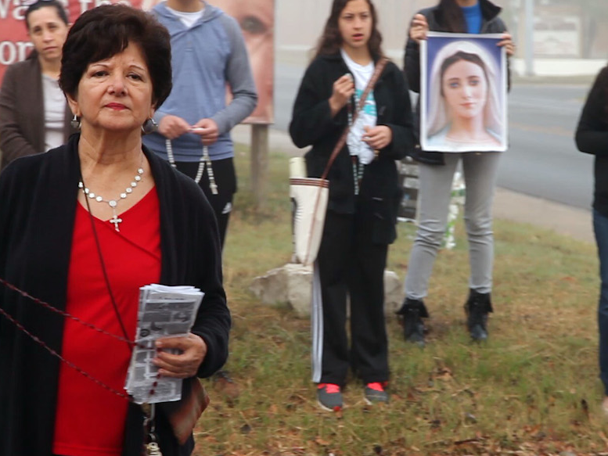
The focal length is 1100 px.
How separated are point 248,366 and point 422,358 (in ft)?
3.27

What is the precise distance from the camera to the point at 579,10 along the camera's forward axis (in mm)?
59751

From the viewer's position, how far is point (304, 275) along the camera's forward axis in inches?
276

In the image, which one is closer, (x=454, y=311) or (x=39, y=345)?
(x=39, y=345)

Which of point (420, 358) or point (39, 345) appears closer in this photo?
point (39, 345)

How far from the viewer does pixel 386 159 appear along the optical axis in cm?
563

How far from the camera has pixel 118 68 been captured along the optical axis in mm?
2947

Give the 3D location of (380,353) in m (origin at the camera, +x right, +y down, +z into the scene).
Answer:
(0.40, 0.66, 5.79)

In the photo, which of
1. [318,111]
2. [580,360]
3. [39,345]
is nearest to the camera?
[39,345]

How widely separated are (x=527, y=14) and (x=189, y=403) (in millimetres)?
49035

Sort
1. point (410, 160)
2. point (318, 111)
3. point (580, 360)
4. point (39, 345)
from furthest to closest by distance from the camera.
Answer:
point (410, 160)
point (580, 360)
point (318, 111)
point (39, 345)

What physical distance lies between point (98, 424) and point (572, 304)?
5.39 m

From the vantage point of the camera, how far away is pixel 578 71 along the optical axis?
5328cm

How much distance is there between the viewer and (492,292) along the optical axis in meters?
8.01

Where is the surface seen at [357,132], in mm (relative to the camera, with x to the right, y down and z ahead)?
(270, -485, 5582)

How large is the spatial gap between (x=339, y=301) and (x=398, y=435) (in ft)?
2.50

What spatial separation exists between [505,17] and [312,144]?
176 feet

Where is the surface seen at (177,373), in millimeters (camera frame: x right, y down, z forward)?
(-330, 379, 2871)

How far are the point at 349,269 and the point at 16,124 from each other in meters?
1.82

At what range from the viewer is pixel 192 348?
2.87 metres

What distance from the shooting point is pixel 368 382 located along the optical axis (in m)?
5.75

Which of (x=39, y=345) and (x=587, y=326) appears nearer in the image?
(x=39, y=345)

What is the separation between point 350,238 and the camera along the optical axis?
565cm
